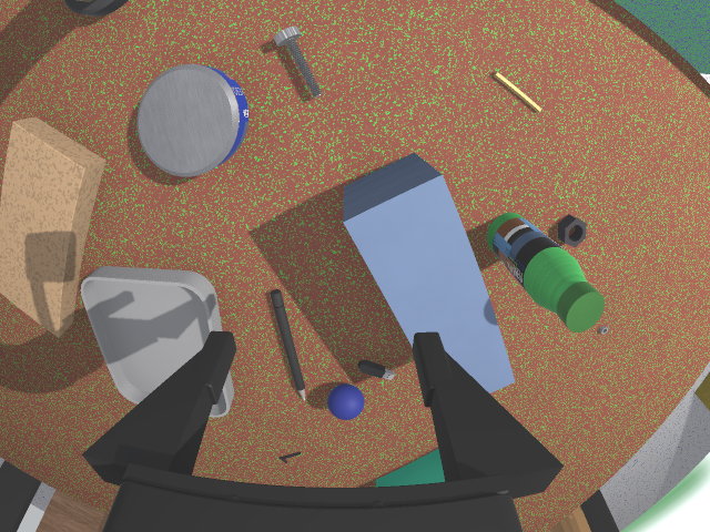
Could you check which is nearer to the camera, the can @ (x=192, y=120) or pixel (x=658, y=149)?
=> The can @ (x=192, y=120)
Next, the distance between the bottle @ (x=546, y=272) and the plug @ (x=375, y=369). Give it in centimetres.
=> Roughly 20.4 centimetres
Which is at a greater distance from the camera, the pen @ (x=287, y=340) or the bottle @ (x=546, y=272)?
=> The pen
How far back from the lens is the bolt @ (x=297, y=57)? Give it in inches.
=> Roughly 8.8 inches
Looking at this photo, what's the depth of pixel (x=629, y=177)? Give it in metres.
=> Roughly 0.277 metres
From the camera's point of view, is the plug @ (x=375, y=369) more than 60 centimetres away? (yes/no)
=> No
